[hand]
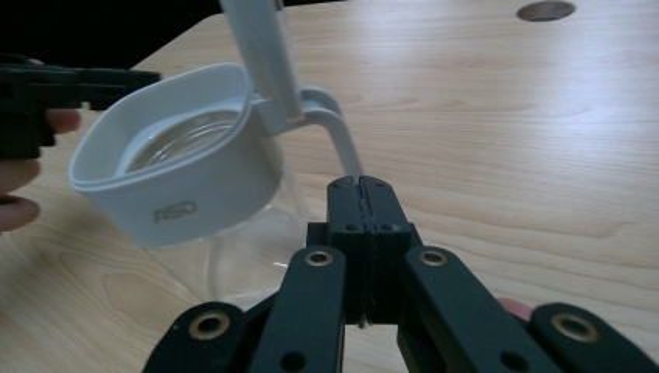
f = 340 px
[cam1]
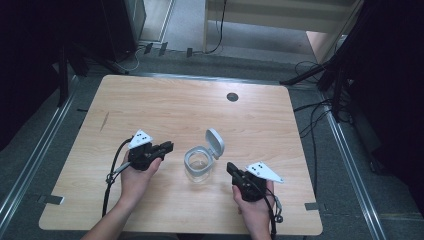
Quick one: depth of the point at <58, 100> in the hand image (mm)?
181

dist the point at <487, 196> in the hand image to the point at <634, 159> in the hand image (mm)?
82

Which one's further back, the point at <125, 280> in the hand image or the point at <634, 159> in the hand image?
point at <125, 280> in the hand image

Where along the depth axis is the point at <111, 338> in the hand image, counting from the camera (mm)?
191

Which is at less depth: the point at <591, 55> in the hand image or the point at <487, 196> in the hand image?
point at <487, 196> in the hand image

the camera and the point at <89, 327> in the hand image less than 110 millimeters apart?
Nope.

